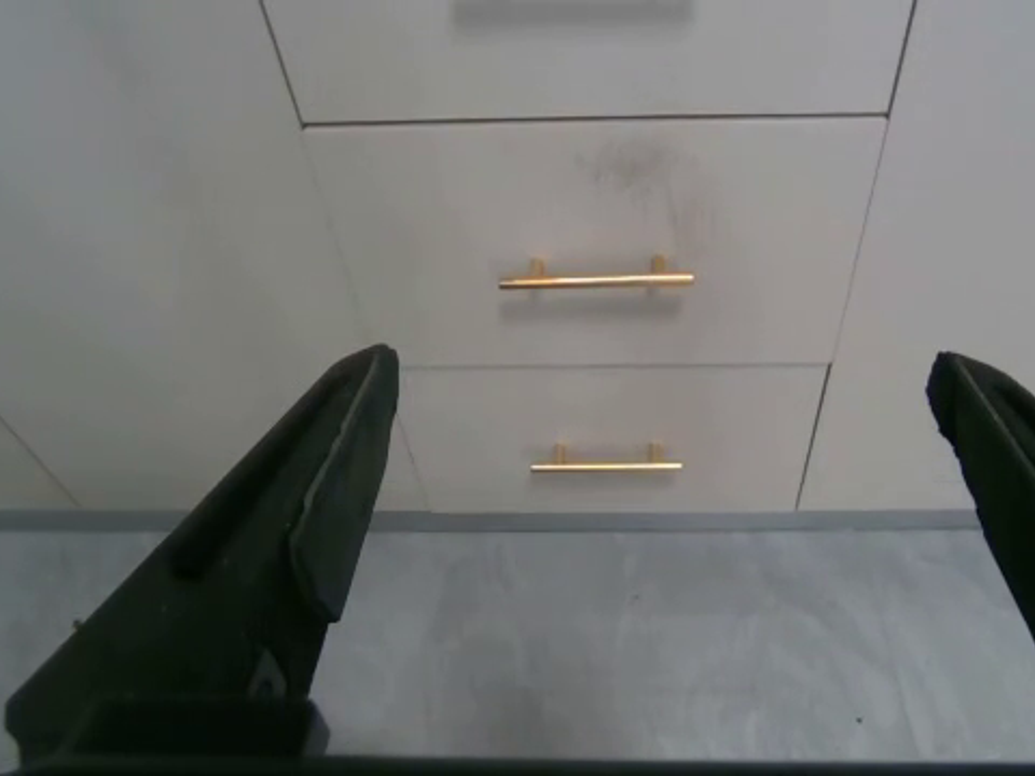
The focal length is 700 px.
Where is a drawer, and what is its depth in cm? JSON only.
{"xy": [393, 61], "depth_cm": 45.7}
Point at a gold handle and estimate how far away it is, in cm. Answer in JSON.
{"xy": [656, 279], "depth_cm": 55.8}
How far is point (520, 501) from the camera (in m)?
0.80
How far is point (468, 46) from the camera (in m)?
0.45
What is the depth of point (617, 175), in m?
0.51
